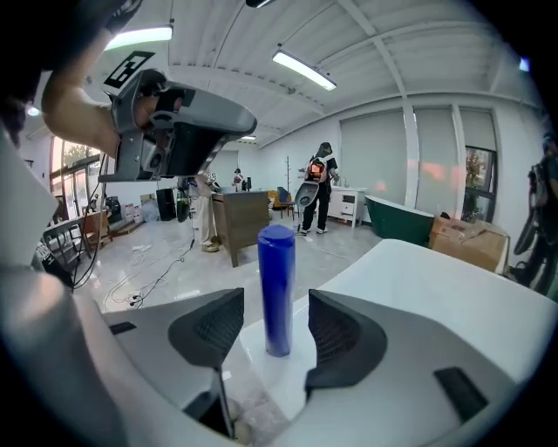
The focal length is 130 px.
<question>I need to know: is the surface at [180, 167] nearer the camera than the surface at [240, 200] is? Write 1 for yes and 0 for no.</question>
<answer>1</answer>
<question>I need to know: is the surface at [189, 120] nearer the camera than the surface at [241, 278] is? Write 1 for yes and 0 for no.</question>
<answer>1</answer>
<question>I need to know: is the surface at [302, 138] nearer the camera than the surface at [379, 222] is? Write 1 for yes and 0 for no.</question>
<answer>0</answer>
